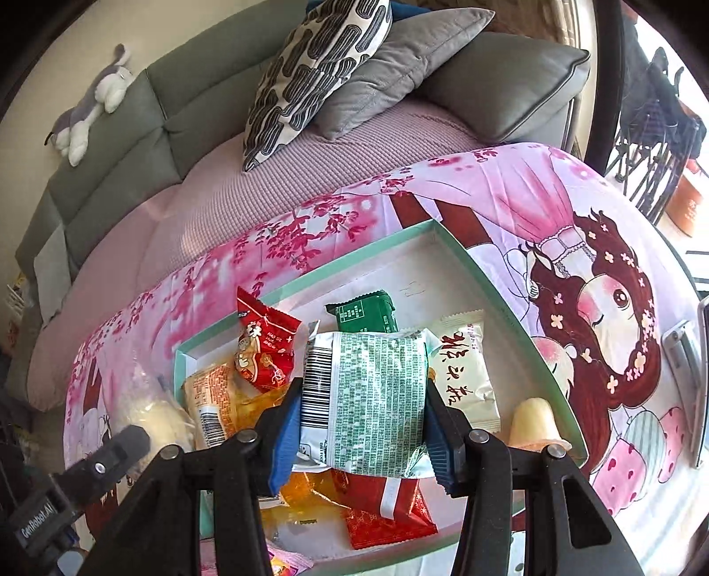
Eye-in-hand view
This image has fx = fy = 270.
Using depth, how far is the surface at <143, 218> from the surface at <457, 517>, in inches? A rough figure will do. -> Close to 39 inches.
What distance is there between the surface at <454, 163> and the surface at <408, 429>, in inches? A rough figure will do. -> The distance is about 13 inches.
What is the distance between the camera and the surface at <578, 269>, in inches? A rough figure will do. -> The camera is 8 inches from the surface at <578, 269>.
Which one's nearer, the surface at <547, 404> or the surface at <454, 163>? -> It looks like the surface at <547, 404> is nearer.
So how far away from us is the surface at <407, 480> in this picture, in inches? A rough figure will do. -> Roughly 5 inches from the viewpoint.
